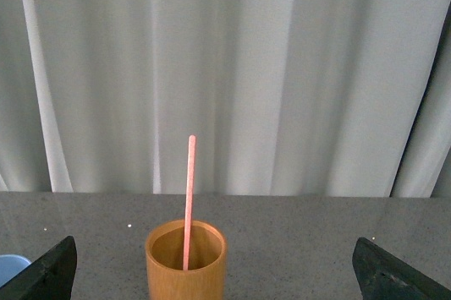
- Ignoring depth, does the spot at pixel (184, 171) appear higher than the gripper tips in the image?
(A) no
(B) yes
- (B)
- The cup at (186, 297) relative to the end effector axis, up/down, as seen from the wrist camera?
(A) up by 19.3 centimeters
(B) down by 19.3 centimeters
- (B)
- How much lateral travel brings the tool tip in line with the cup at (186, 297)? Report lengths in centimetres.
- left by 0.3 centimeters
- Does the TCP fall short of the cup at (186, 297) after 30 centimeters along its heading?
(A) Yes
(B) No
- (B)
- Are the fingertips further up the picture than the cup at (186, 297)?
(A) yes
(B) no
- (A)
